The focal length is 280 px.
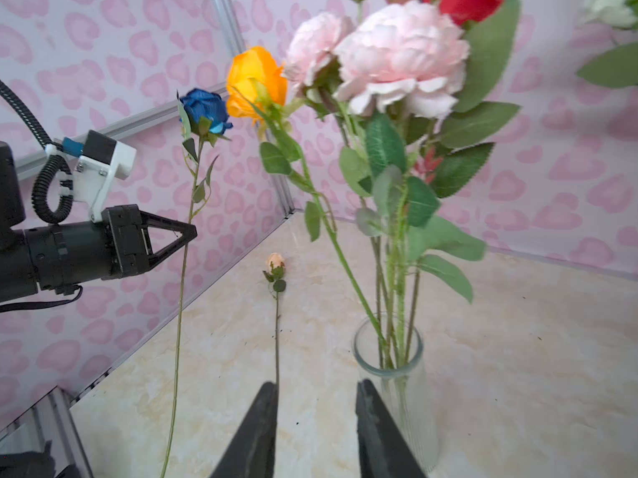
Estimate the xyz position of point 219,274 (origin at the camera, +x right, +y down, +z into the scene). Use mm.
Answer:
(-303, 101, 848)

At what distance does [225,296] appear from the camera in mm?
693

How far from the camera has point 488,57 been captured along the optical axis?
17.0 centimetres

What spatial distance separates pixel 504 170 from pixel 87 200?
2.128 ft

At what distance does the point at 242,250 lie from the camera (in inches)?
35.71

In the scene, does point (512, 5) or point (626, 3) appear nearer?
point (512, 5)

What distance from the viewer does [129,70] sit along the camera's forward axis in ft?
1.943

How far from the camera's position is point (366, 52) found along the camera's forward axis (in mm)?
158

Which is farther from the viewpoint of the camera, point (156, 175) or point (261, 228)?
point (261, 228)

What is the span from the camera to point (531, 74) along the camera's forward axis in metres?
0.442

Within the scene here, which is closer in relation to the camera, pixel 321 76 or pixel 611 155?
pixel 321 76

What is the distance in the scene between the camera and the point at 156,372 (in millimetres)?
558

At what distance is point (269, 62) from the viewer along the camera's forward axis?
276 mm

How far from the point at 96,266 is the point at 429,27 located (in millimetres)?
328

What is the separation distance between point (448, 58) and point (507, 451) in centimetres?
41.3

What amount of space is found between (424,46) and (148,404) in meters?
0.639

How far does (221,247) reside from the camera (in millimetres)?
845

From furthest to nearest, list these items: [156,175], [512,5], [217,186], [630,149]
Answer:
[217,186], [156,175], [630,149], [512,5]

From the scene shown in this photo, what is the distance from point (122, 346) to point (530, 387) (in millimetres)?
829

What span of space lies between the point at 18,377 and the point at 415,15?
0.848 meters

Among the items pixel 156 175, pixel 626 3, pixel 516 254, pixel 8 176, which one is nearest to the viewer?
pixel 8 176

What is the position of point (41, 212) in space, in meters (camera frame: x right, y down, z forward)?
(-0.247, -0.022, 0.244)

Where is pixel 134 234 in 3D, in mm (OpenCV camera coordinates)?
(-188, -5, 280)
